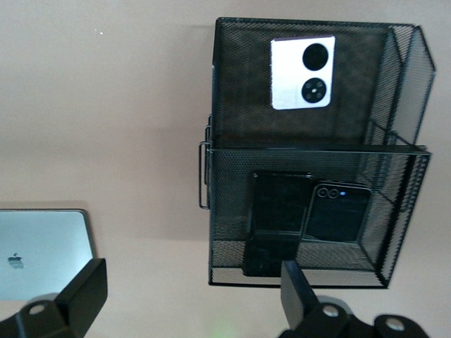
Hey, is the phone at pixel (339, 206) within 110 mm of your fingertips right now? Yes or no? no
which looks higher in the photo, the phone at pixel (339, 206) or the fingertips the phone at pixel (339, 206)
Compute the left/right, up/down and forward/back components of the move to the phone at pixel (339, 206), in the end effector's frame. right: 164 mm; down: 22 mm; forward: 201 mm
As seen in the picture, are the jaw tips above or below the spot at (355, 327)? above
